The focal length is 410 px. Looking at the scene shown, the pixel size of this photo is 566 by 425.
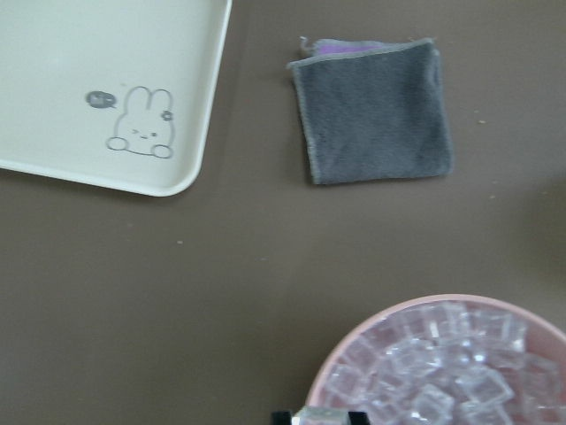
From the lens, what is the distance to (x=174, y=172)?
1.198 ft

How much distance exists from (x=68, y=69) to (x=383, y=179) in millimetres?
307

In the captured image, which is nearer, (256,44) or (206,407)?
(206,407)

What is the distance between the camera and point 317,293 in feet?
1.154

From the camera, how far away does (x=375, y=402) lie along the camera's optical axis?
28.7cm

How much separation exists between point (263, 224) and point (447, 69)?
0.221 m

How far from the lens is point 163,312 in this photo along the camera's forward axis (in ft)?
1.154

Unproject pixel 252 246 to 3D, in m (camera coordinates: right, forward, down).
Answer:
(-0.028, 0.358, 0.031)

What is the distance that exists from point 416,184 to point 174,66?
24.5 centimetres

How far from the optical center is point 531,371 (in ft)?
0.904

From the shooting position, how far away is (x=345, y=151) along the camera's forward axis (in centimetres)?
35.4

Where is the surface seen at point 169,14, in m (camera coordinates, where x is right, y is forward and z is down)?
(-0.108, 0.385, -0.185)

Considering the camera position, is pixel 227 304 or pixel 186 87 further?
pixel 186 87

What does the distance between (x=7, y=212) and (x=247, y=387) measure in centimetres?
26.2

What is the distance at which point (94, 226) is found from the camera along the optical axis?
0.362 meters

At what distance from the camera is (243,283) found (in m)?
0.354

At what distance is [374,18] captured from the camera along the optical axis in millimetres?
383

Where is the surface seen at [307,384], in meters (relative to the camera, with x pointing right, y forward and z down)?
(0.019, 0.342, 0.145)

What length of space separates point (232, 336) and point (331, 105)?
219mm

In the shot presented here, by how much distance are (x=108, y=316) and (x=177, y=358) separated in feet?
0.229
